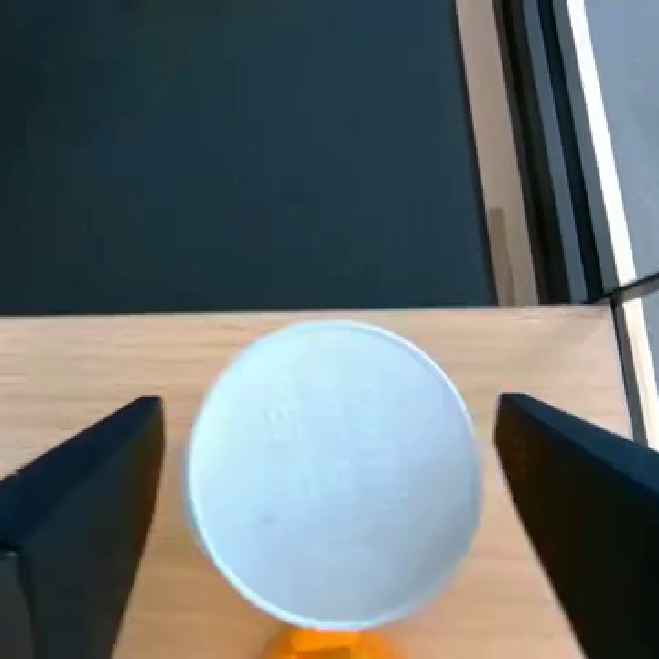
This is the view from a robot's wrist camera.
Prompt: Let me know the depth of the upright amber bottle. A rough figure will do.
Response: 4 in

